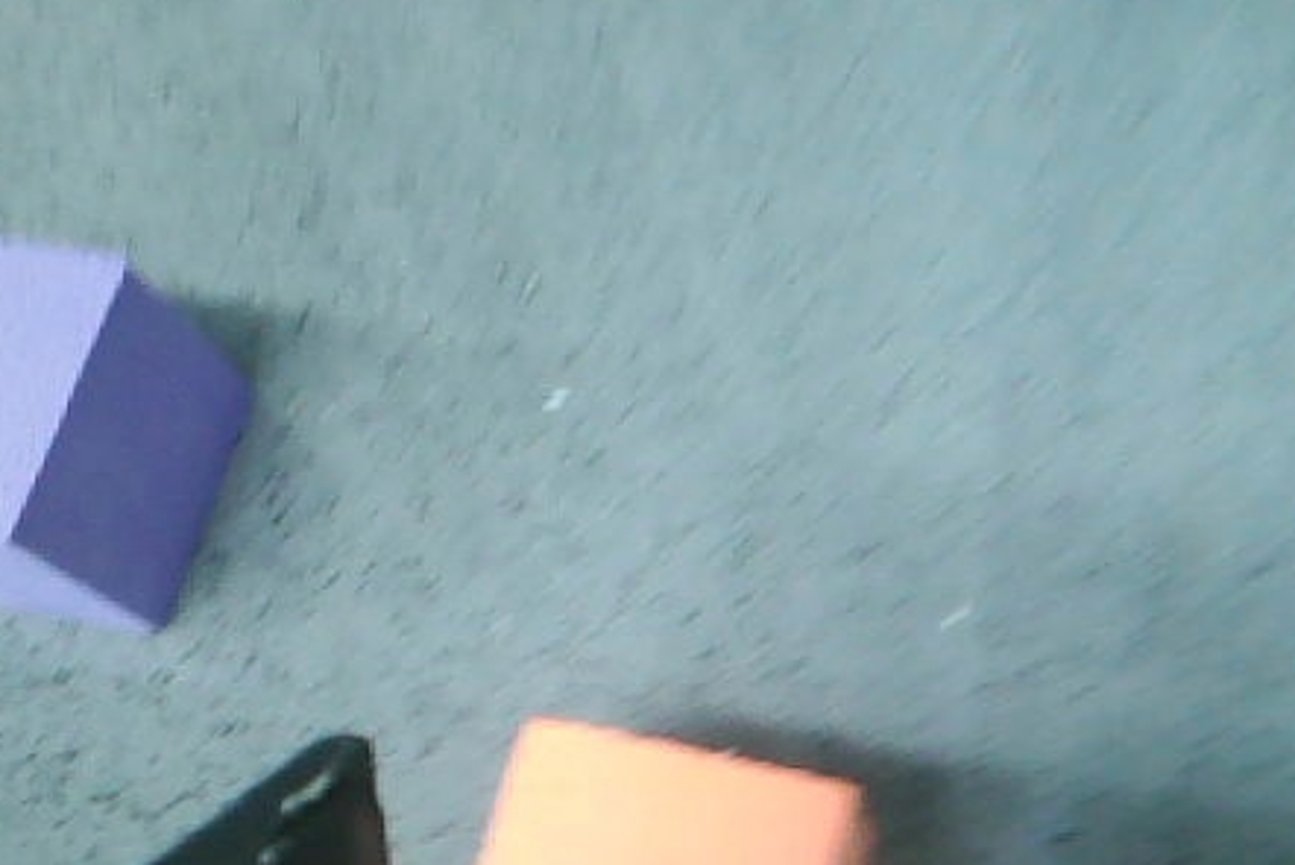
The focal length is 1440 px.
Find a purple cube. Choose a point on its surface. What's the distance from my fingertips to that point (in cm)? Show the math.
Where the fingertips would meet: at (897, 834), depth: about 11.7 cm
Purple cube: at (92, 414), depth: about 28.5 cm
Forward = object depth - fingertip depth = 28.5 - 11.7 = 16.8 cm
Right of the fingertips: about -15.3 cm
Down from the fingertips: about -3.6 cm
Total distance = sqrt(forward^2 + right^2 + down^2) = sqrt(16.8^2 + (-15.3)^2 + (-3.6)^2) = 23.0 cm
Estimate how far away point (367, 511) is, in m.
0.334
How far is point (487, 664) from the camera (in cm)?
31.9
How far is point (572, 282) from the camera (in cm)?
35.7
